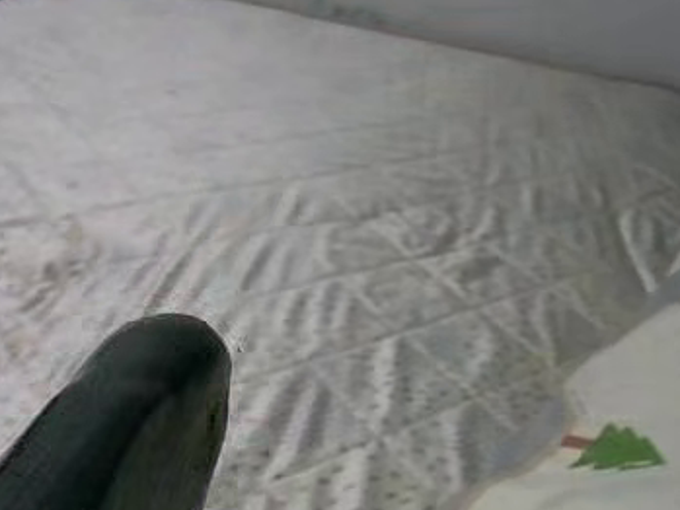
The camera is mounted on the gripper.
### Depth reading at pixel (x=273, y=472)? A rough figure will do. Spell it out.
Five hundred twenty-seven millimetres.

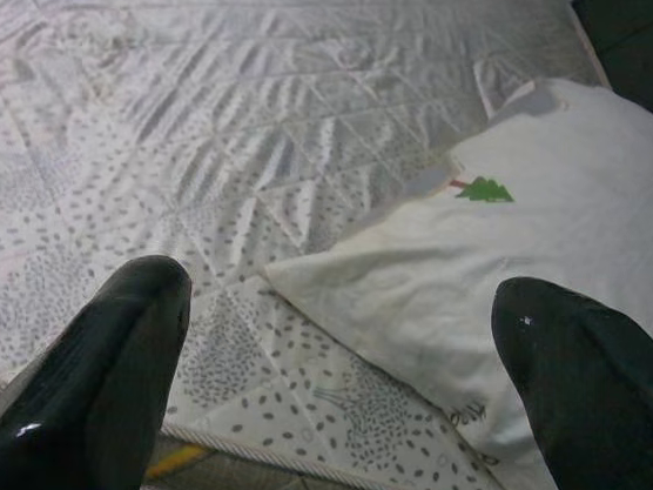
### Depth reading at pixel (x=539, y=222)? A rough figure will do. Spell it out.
Three hundred ninety millimetres.

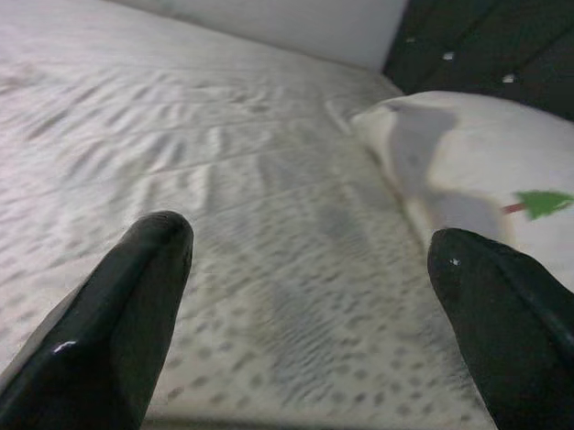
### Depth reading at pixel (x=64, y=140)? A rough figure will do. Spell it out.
Four hundred thirty-nine millimetres.

